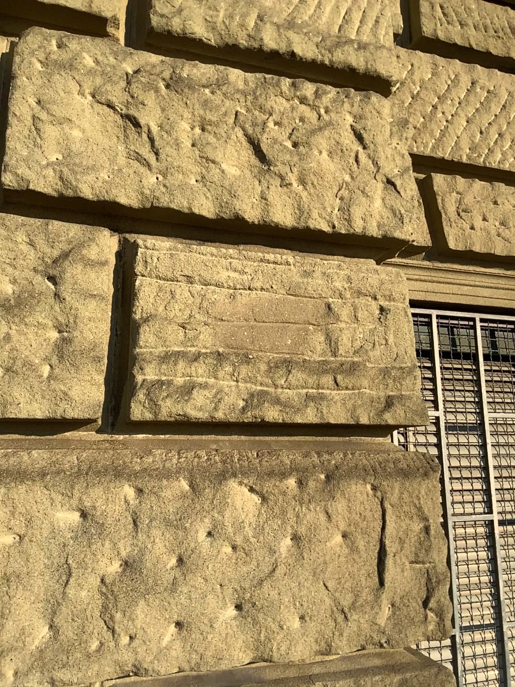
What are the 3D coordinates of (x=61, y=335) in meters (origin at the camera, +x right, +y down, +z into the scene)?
(-0.42, 0.00, 1.22)

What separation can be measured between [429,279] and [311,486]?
3.56 ft

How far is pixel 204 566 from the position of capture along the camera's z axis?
1.19 m

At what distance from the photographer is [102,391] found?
1.28 m

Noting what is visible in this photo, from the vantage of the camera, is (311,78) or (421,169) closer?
(311,78)

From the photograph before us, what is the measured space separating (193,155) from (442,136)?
46.1 inches

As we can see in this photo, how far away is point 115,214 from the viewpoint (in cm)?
140

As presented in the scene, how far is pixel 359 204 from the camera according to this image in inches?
60.9

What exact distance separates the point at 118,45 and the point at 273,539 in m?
1.30

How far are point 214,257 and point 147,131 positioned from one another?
35 cm

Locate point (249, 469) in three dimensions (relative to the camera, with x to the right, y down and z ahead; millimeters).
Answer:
(-16, 301, 1285)

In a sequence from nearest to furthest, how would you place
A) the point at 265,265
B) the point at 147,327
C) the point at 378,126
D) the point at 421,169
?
the point at 147,327 → the point at 265,265 → the point at 378,126 → the point at 421,169

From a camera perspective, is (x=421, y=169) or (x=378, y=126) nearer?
(x=378, y=126)

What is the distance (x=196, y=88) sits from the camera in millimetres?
1468

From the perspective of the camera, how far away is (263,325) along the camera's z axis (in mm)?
1403

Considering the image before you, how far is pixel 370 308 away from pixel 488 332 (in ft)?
3.04

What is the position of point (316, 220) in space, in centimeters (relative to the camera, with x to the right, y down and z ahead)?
(16, -31, 150)

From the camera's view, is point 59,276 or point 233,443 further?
point 233,443

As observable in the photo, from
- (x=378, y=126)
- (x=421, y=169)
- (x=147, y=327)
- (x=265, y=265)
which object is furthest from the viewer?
(x=421, y=169)

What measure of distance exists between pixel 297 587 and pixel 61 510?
0.53 metres

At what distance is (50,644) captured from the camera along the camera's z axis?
109 centimetres

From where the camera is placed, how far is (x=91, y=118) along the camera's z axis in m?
1.36

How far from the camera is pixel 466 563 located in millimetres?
2096
